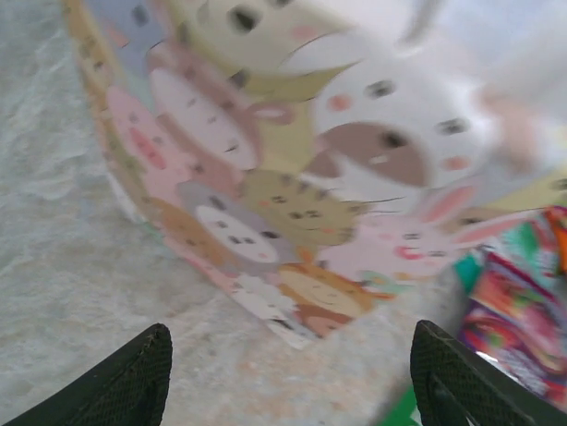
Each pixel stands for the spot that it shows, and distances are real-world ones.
How far off is the point at column 389, row 265 from the point at column 189, row 212? Spell it out.
twelve centimetres

How far off is the point at column 71, row 335 from the point at column 173, row 54? Spell it out.
twenty-four centimetres

How far off is the point at column 185, row 105 from the point at column 380, row 133? Spell it out.
eight centimetres

Please identify which of the point at column 389, row 265 and the point at column 173, row 54 is nearest the camera.
the point at column 173, row 54

Tell me how far into the scene the point at column 71, row 335 sits, measured from the camera. Spell it out.
twenty-seven centimetres

What's the extra depth of the point at column 253, row 371 beyond the point at column 380, row 133? Spell it out.
nineteen centimetres

